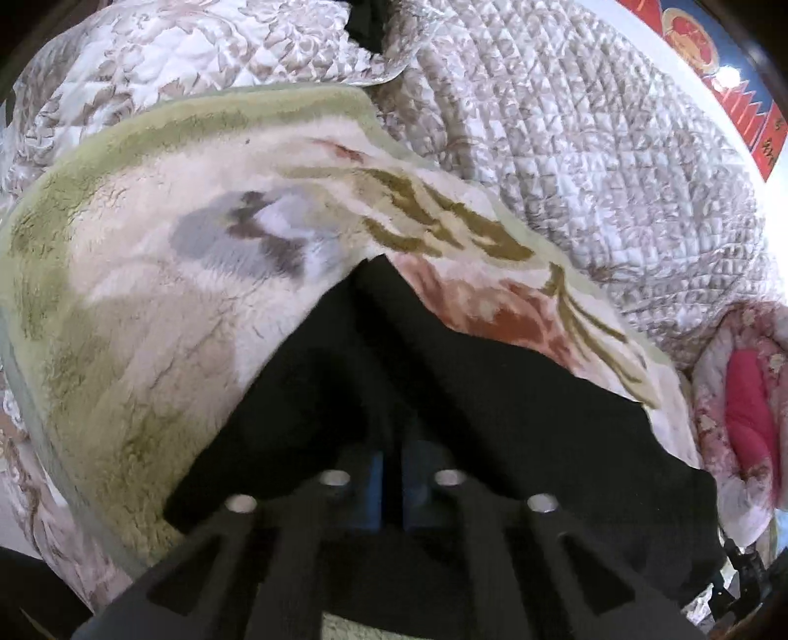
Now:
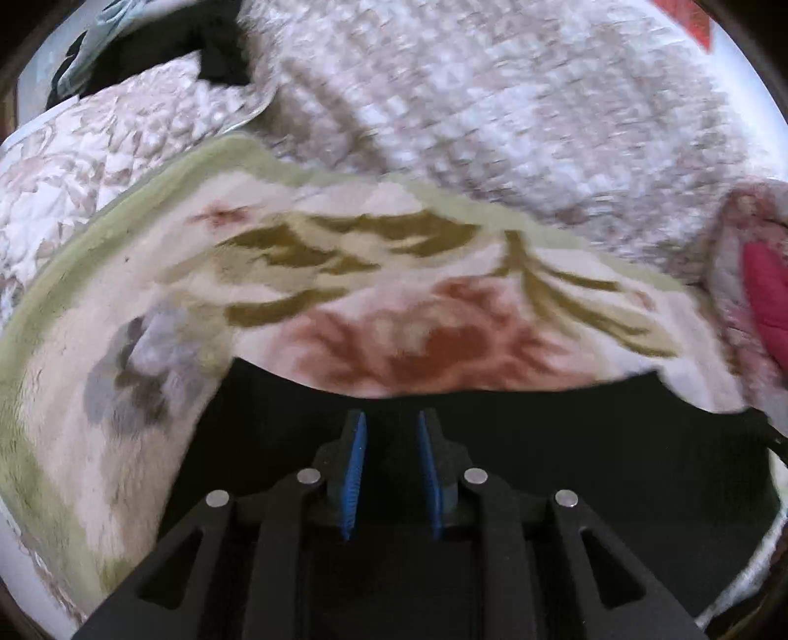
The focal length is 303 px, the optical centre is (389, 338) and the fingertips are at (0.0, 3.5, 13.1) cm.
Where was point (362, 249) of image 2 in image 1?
[454, 229]
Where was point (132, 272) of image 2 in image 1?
[246, 154]
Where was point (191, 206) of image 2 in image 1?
[311, 130]
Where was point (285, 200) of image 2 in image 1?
[395, 163]
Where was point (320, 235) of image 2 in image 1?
[429, 202]
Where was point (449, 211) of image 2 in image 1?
[513, 231]
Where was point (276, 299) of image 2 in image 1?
[394, 232]
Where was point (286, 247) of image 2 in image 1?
[405, 198]
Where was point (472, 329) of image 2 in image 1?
[529, 318]
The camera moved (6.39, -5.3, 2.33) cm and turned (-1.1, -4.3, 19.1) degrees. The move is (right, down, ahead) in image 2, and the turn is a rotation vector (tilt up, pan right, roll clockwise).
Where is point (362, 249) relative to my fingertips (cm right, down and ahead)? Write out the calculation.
Match in image 1: (454, 229)
Lens distortion: small
Corrected for the turn = (454, 229) rotated by (1.1, 4.3, -19.1) degrees = (437, 201)
Shift in x = 437 - 362 = 75 px
Pixels from centre = 437 - 389 = 48 px
Depth = (focal length * move right - pixels from centre * move ahead) / shift = (303 * 6.39 - 48 * 2.33) / 75 = (1936.17 - 111.84) / 75 = 1824.33 / 75 = 24.3 cm
Right of the camera ~ -2.2 cm
Down from the camera ~ -7.4 cm
From the fingertips = (right, down, depth) - fingertips = (-2.2, -7.4, 24.3) - (0.0, 3.5, 13.1) = (-2.2, -10.9, 11.2) cm
Between the fingers? no
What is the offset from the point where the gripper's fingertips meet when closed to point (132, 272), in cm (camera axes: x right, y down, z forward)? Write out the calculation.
Match in image 1: (246, 154)
Lens distortion: too large to triangulate
Estimated depth ~ 16.4 cm
Right of the camera ~ -19.5 cm
Down from the camera ~ -5.0 cm
From the fingertips = (right, down, depth) - fingertips = (-19.5, -5.0, 16.4) - (0.0, 3.5, 13.1) = (-19.5, -8.5, 3.3) cm
Between the fingers? no
